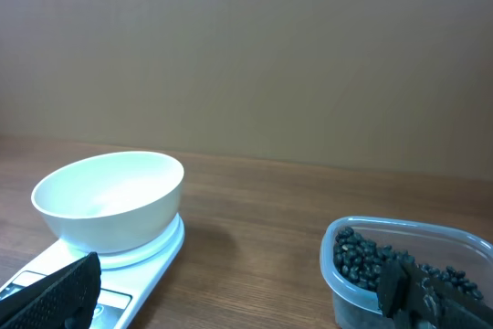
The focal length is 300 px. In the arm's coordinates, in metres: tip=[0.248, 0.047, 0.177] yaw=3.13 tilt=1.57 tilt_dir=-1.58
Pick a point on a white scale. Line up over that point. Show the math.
White scale: at (134, 268)
Where the gripper would land: below the picture
Error right in the picture ≈ -0.122 m
Error up in the picture ≈ 0.174 m
Picture right, in the arm's axes = (cos(yaw), sin(yaw)) = (cos(3.13), sin(3.13)) = (-1.000, 0.012)
Picture up, in the arm's axes = (-sin(yaw), cos(yaw)) = (-0.012, -1.000)
Move = error right × picture right + error up × picture up = -0.122 × (-1.000, 0.012) + 0.174 × (-0.012, -1.000) = (0.120, -0.175) m
New position = tip + move = (0.248, 0.047) + (0.120, -0.175) = (0.368, -0.128) m
Distance to move = √(0.120² + (-0.175)²) = 0.212 m
Lined up before moving (within 0.02 m)? 0.212 ≥ 0.02, so no
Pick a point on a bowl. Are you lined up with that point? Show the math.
Bowl: at (106, 200)
Where the gripper would land: below the picture
Error right in the picture ≈ -0.191 m
Error up in the picture ≈ 0.273 m
Picture right, in the arm's axes = (cos(yaw), sin(yaw)) = (cos(3.13), sin(3.13)) = (-1.000, 0.012)
Picture up, in the arm's axes = (-sin(yaw), cos(yaw)) = (-0.012, -1.000)
Move = error right × picture right + error up × picture up = -0.191 × (-1.000, 0.012) + 0.273 × (-0.012, -1.000) = (0.188, -0.275) m
New position = tip + move = (0.248, 0.047) + (0.188, -0.275) = (0.436, -0.228) m
Distance to move = √(0.188² + (-0.275)²) = 0.333 m
Lined up (within 0.02 m)? 0.333 ≥ 0.02, so no
